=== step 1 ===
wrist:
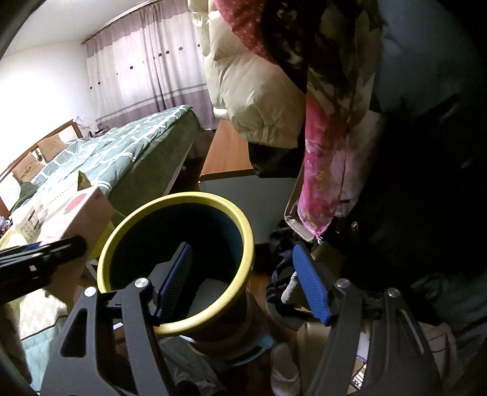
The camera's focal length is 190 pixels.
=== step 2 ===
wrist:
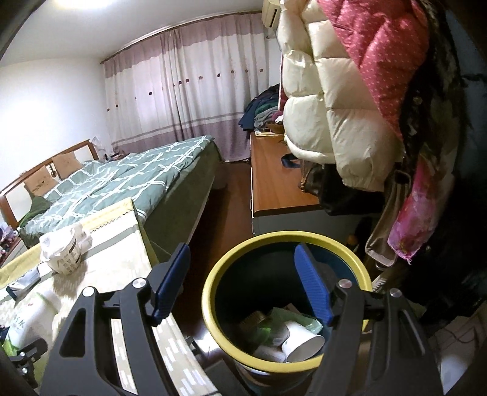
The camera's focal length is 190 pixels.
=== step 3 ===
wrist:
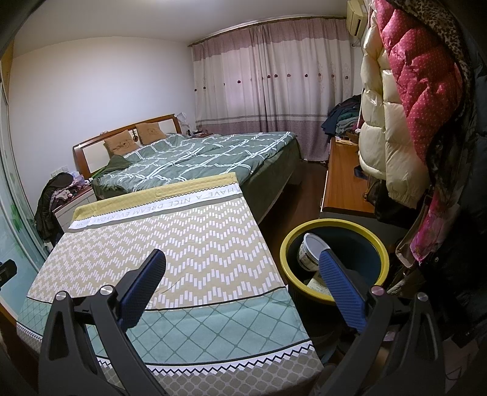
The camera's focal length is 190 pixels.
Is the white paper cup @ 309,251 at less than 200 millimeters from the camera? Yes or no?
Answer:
No
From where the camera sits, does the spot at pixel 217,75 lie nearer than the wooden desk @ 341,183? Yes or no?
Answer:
No
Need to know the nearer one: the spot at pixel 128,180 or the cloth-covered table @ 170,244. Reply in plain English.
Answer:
the cloth-covered table @ 170,244
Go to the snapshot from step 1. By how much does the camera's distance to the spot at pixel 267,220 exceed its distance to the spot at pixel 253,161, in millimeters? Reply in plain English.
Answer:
By about 310 millimeters.
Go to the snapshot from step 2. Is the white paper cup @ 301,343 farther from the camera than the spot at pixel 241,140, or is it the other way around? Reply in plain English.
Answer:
the spot at pixel 241,140
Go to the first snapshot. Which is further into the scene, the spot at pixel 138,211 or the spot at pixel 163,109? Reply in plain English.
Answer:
Probably the spot at pixel 163,109.
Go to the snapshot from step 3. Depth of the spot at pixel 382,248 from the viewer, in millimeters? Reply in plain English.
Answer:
The depth is 306 millimeters.
